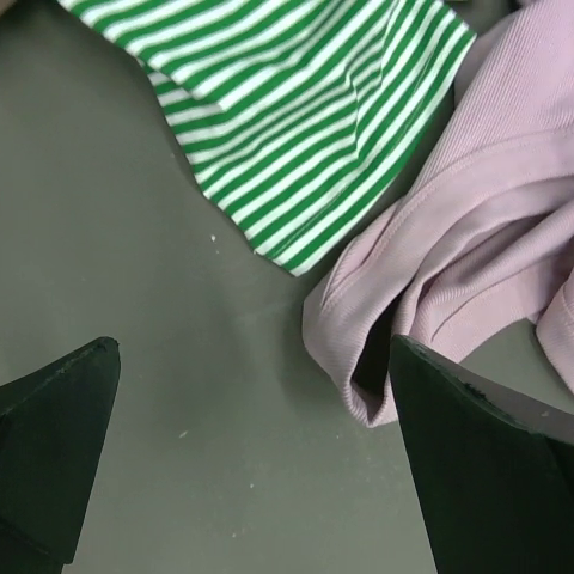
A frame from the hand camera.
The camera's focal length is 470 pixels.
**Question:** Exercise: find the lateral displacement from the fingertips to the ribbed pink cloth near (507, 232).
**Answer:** 5.2 in right

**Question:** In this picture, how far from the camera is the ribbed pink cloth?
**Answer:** ~9.4 in

